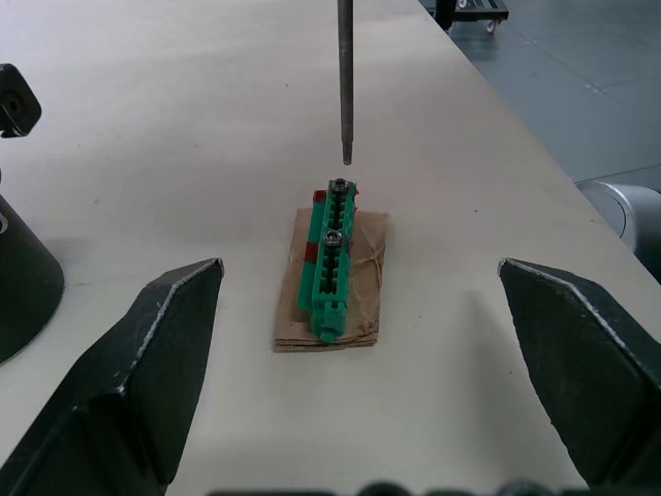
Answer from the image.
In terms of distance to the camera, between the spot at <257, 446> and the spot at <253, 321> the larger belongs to the spot at <253, 321>.
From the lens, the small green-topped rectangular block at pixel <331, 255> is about 11.0 centimetres away.
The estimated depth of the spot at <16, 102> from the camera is 8.5 centimetres.
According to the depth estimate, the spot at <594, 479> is 6.6 centimetres from the camera.
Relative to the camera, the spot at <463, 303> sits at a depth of 11.3 centimetres.
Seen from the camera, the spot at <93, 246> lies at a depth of 13.4 centimetres.
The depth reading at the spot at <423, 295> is 11.5 centimetres.
